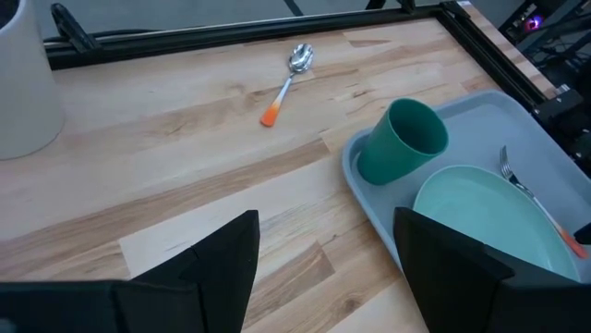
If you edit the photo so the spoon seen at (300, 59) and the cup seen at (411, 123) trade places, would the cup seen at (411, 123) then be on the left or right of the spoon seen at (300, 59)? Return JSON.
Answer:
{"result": "left"}
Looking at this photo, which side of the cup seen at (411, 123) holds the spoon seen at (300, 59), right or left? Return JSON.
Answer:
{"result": "left"}
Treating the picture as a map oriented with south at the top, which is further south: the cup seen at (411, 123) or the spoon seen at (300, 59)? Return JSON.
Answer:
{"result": "the spoon"}
